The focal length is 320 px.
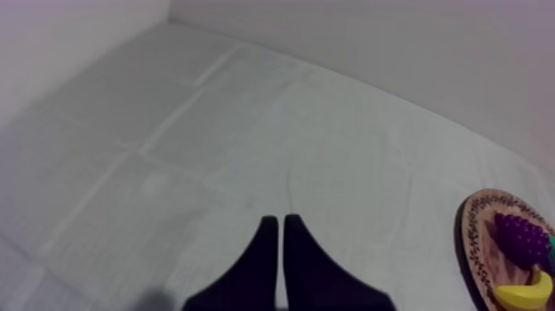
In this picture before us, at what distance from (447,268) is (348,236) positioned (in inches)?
5.49

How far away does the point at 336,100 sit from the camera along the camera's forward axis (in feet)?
1.913

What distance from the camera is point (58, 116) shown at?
0.385m

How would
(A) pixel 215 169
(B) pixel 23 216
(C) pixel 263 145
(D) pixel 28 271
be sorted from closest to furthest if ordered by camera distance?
(D) pixel 28 271 → (B) pixel 23 216 → (A) pixel 215 169 → (C) pixel 263 145

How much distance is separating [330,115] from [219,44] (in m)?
0.307

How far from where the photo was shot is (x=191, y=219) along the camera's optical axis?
12.58 inches

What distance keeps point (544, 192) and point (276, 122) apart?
64.9cm

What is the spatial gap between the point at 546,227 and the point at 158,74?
0.771m

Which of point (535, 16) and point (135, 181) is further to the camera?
point (535, 16)

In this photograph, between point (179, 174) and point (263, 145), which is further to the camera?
point (263, 145)

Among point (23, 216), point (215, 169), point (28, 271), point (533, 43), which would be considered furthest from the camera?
point (533, 43)

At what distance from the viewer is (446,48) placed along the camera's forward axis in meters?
0.574

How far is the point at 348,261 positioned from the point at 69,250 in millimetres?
286

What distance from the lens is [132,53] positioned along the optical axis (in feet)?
1.840

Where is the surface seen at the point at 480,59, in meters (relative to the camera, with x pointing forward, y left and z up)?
(0.561, -0.435, 0.211)

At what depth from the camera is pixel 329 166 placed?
43.3 centimetres

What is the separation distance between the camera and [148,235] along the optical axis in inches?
11.48

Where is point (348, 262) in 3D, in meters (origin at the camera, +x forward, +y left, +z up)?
(0.321, -0.075, -0.111)

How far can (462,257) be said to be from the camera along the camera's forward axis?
35.5cm

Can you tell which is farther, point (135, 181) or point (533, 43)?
point (533, 43)

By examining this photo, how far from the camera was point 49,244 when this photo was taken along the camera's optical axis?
0.814 feet

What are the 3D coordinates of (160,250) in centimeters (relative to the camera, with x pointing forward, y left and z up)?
(28.3, 11.2, -8.8)

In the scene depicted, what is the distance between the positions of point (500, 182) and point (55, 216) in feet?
2.391
